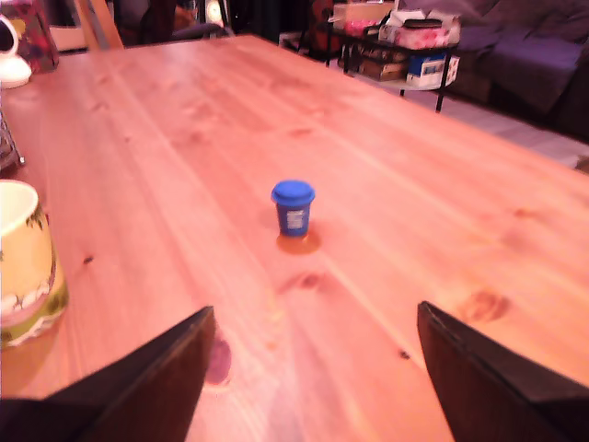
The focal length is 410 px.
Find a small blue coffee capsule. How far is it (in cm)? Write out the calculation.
Position in the image: (293, 207)
Edges: (293, 180), (293, 237)
Apparent span = 237 - 180 = 57 px
True span ~ 4.9 cm
Distance from the camera = focal length * true span / apparent span = 410 * 4.9 / 57 = 35.2 cm
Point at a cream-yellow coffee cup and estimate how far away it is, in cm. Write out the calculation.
Position in the image: (25, 265)
Edges: (32, 187), (36, 337)
Apparent span = sqrt((36 - 32)**2 + (337 - 187)**2) = 150 px
True span ~ 9.6 cm
Distance from the camera = focal length * true span / apparent span = 410 * 9.6 / 150 = 26.2 cm
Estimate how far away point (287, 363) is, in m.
0.25
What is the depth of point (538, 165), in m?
0.46
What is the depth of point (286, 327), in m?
0.27
